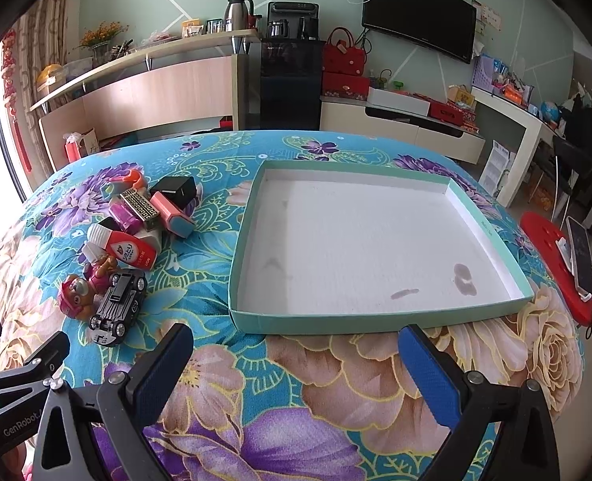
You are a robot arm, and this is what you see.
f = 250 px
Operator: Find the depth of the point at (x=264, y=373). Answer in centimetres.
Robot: About 14.6 centimetres.
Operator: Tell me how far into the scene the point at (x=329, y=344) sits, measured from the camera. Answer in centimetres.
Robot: Roughly 16.4 centimetres from the viewpoint.
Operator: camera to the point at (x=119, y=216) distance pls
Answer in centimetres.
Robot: It's roughly 21.4 centimetres from the lens.
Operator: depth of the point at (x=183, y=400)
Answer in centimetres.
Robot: Maybe 12.4 centimetres.
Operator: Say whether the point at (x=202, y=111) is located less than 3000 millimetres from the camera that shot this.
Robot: yes
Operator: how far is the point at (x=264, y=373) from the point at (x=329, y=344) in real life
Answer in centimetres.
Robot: Straight line: 5.2 centimetres.
